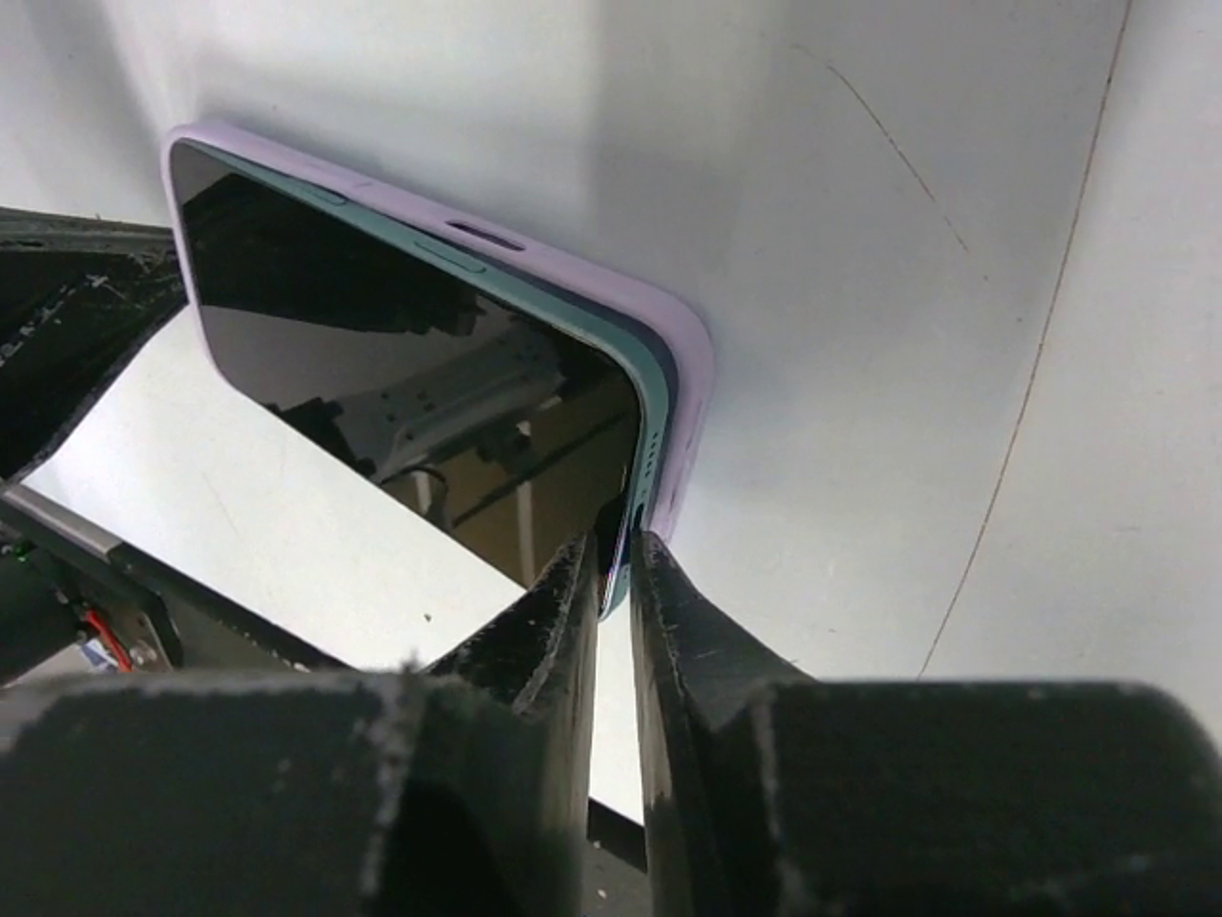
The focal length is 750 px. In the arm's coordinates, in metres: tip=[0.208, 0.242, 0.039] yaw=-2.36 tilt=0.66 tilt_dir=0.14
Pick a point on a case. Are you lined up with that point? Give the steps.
Case: at (678, 362)
Going straight down, the gripper lands at: (623, 520)
Error right in the image ≈ 0.006 m
Error up in the image ≈ 0.033 m
Image right, in the arm's axes = (cos(yaw), sin(yaw)) = (cos(-2.36), sin(-2.36)) = (-0.710, -0.704)
Image up, in the arm's axes = (-sin(yaw), cos(yaw)) = (0.704, -0.710)
Move = error right × image right + error up × image up = 0.006 × (-0.710, -0.704) + 0.033 × (0.704, -0.710) = (0.019, -0.028) m
Target = tip + move = (0.208, 0.242) + (0.019, -0.028) = (0.227, 0.214) m
Distance to move = √(0.019² + (-0.028)²) = 0.034 m
Lined up (within 0.02 m)? 0.034 ≥ 0.02, so no
